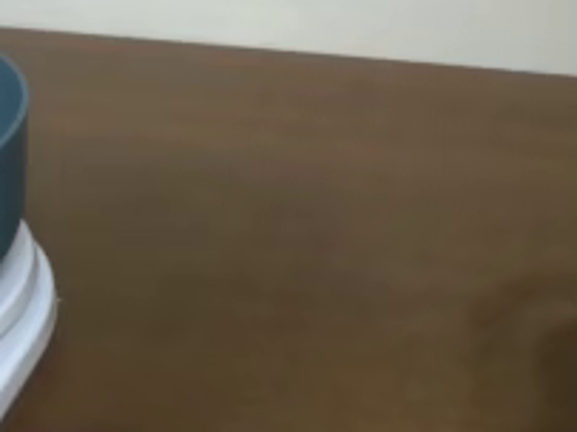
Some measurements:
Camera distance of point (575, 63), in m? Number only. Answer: 0.595
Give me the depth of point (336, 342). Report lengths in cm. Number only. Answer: 37.9
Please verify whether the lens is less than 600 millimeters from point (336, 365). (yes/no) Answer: yes
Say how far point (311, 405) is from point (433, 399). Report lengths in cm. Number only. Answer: 4.6
